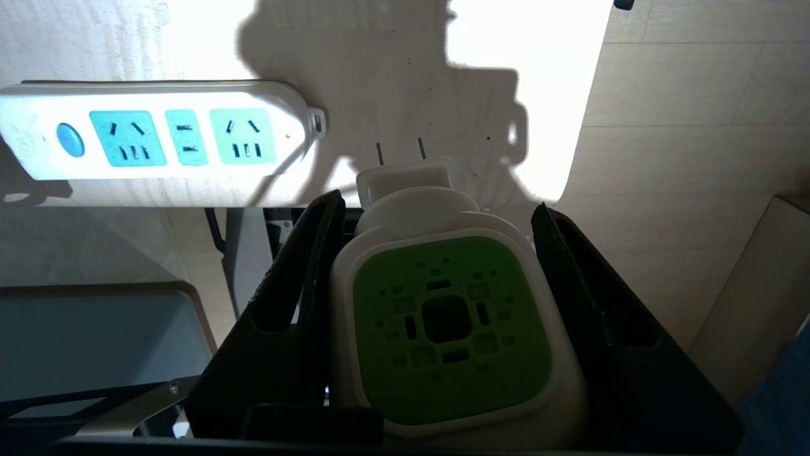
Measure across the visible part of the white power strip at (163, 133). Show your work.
Physical size ≈ 6.1 cm
Edges: (163, 84), (164, 178)
Size in the image = √((164 − 163)² + (178 − 84)²) = 94 px
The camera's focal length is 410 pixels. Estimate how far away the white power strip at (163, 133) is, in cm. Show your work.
Distance from the camera = focal length × physical size ÷ size in the image = 410 × 6.1 ÷ 94 = 26.6 cm
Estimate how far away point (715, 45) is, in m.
0.944
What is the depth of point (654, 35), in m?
0.930
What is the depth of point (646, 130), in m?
1.052
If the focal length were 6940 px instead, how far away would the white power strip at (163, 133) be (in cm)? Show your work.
Distance from the camera = focal length × physical size ÷ size in the image = 6940 × 6.1 ÷ 94 = 450.4 cm
